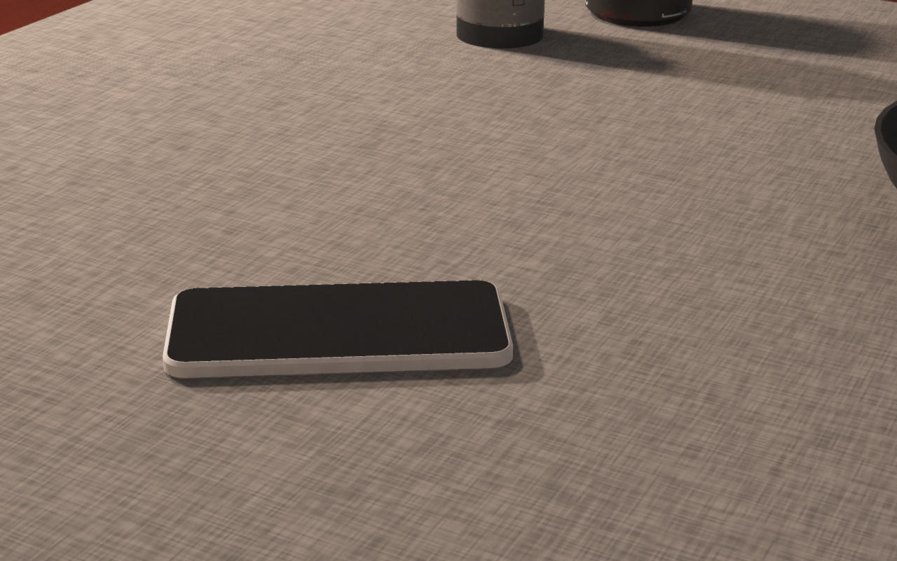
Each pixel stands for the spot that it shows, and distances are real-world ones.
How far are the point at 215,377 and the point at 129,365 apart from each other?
39 mm

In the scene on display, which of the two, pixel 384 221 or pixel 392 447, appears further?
pixel 384 221

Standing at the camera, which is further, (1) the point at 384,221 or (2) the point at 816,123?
(2) the point at 816,123

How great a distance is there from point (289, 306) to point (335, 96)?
295mm

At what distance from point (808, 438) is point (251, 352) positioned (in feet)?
0.75

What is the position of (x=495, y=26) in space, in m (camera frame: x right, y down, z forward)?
(0.032, -0.170, 1.025)

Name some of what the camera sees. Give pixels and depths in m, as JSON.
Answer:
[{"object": "phone", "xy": [336, 329], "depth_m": 0.657}]

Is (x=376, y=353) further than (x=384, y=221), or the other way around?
(x=384, y=221)

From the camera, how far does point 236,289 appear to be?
69.1 centimetres

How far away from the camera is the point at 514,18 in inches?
40.31

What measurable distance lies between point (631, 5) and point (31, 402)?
58.9 cm

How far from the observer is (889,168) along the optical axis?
2.412 feet

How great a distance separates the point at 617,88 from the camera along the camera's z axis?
0.96 meters

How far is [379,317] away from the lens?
66.8cm

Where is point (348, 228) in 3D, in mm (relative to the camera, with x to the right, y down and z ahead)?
(-50, -26, 771)

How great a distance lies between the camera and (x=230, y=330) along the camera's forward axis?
0.66 m

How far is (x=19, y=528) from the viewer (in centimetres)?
54.1

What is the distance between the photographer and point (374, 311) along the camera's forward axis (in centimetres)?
67.3
